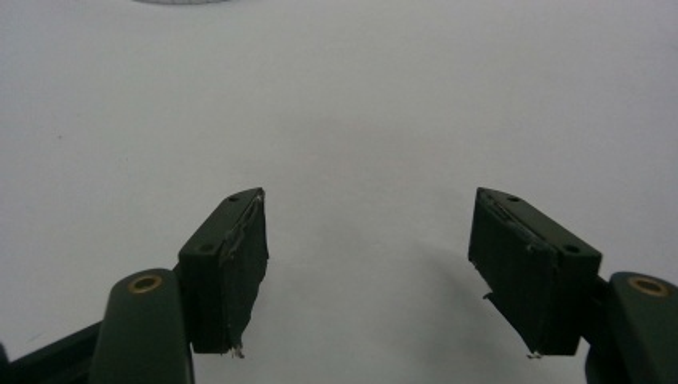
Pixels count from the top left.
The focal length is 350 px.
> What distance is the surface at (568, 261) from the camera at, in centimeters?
6.3
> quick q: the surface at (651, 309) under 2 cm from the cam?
no
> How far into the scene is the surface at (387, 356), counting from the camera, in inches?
4.1
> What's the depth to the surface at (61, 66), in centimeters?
17.3
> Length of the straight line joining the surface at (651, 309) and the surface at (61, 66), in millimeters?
238
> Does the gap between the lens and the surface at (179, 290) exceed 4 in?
no
